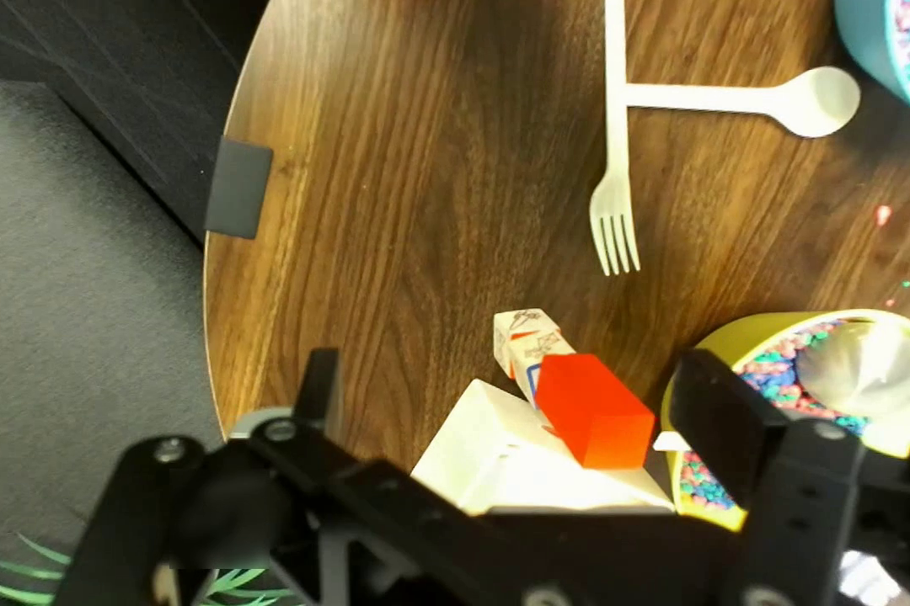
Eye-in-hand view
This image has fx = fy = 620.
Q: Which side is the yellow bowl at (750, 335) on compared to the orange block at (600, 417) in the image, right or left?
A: right
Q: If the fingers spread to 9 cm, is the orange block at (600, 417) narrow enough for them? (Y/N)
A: Y
